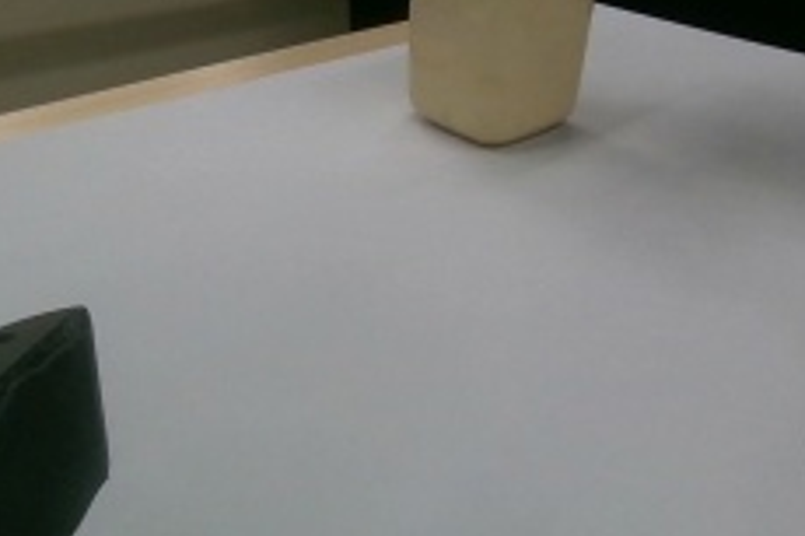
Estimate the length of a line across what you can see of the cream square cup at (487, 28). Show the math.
Real size ≈ 9.7 cm
Edges: (410, 25), (584, 33)
Size in the image = √((584 - 410)² + (33 - 25)²) = 174 px
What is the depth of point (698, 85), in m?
0.53
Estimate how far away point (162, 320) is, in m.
0.29
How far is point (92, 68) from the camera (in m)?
1.55
